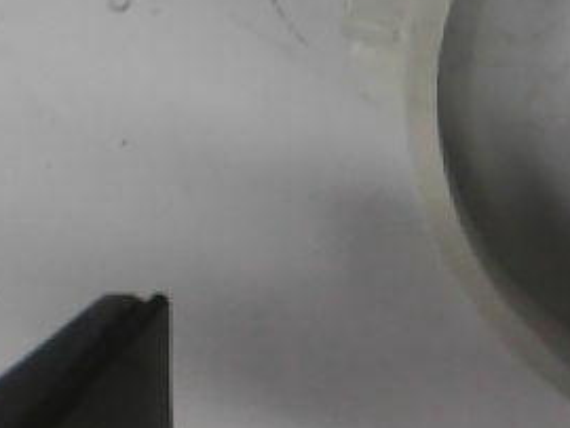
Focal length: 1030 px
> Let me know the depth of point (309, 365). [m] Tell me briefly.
Looks like 0.207 m.
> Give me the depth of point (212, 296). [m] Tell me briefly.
I'd say 0.207 m.
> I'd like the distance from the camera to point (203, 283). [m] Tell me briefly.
Close to 0.206 m.
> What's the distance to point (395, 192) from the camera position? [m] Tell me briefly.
It's roughly 0.196 m from the lens.
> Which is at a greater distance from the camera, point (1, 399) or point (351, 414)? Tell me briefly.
Farther: point (351, 414)
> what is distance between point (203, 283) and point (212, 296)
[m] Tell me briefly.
My estimate is 0.003 m.
